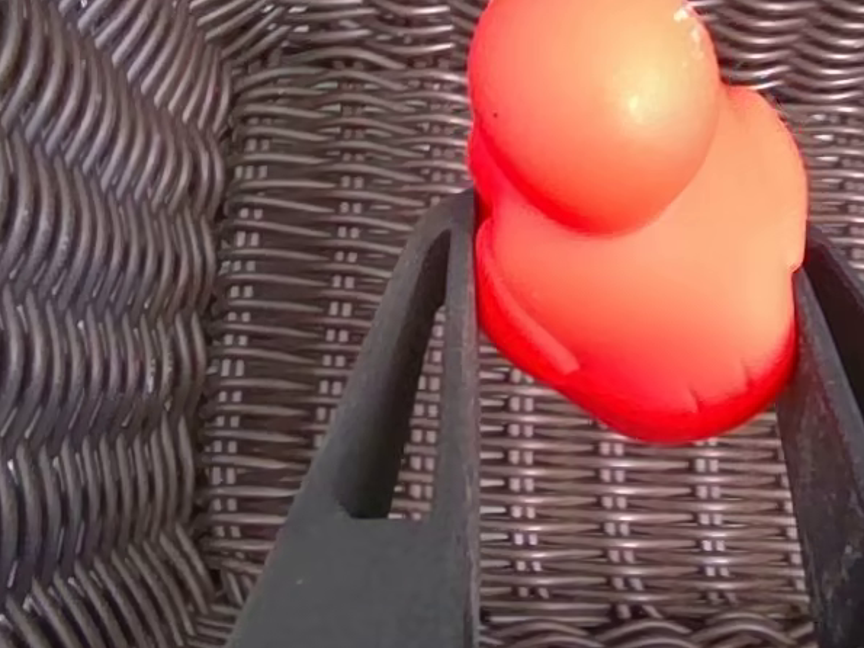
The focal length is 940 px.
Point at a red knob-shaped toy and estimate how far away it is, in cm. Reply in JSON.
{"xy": [629, 173], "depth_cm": 9.3}
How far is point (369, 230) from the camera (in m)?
0.214
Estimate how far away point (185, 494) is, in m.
0.192
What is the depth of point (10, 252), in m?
0.140
